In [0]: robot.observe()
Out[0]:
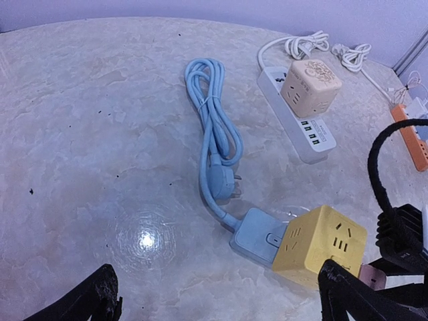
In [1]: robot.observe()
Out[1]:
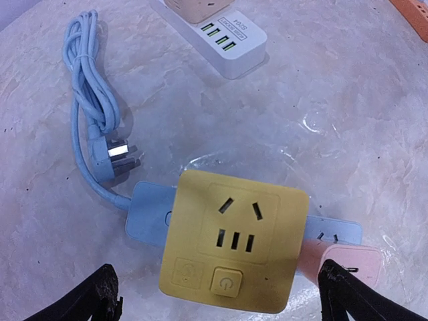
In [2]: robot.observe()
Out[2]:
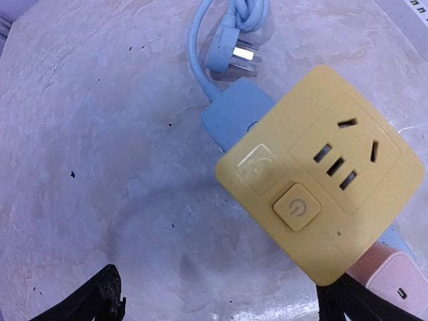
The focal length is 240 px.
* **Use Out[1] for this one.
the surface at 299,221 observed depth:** 0.096 metres
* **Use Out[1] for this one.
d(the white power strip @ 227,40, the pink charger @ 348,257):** 0.185 metres
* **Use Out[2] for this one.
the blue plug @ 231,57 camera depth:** 0.160 metres
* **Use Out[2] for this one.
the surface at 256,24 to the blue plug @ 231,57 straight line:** 0.041 metres
